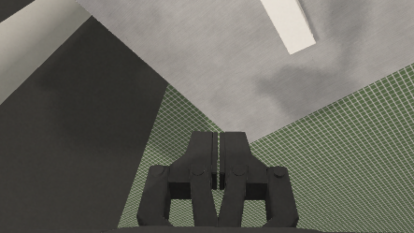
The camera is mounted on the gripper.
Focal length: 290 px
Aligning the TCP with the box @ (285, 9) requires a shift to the right.
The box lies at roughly 9.8 inches from the camera.
